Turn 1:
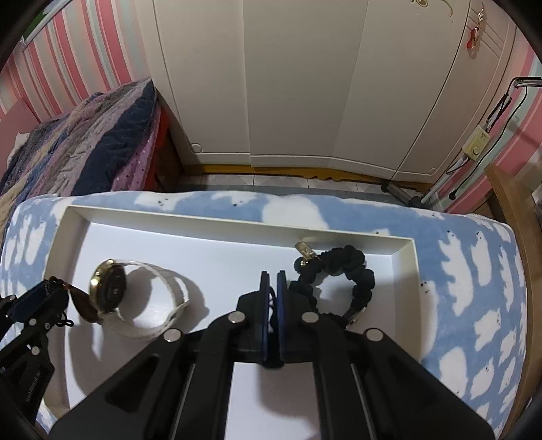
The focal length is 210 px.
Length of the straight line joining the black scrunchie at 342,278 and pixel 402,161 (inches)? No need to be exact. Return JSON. {"answer_in": 42}
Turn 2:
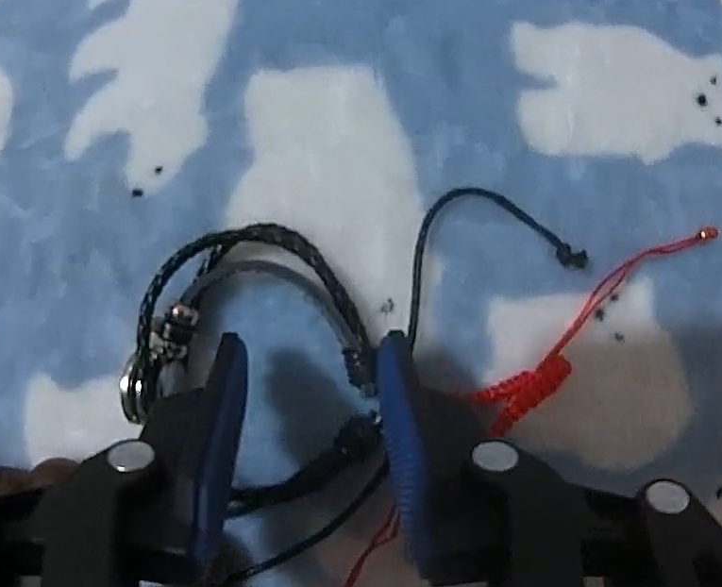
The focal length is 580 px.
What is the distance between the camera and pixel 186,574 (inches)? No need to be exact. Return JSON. {"answer_in": 3}
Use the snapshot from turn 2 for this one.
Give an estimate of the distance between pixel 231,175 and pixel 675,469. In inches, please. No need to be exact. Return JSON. {"answer_in": 6}
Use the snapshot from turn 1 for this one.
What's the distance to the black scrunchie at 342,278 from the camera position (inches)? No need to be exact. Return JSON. {"answer_in": 6}
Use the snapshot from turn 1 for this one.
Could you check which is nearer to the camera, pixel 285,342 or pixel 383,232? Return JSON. {"answer": "pixel 285,342"}
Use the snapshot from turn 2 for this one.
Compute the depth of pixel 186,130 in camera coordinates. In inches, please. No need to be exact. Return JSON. {"answer_in": 6}
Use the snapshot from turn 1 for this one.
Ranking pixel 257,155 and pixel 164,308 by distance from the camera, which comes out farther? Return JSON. {"answer": "pixel 257,155"}
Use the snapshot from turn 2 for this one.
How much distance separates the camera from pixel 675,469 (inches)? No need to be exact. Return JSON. {"answer_in": 6}
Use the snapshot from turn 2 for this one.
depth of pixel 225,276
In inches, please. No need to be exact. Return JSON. {"answer_in": 5}
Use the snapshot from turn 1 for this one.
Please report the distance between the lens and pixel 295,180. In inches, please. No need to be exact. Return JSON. {"answer_in": 44}
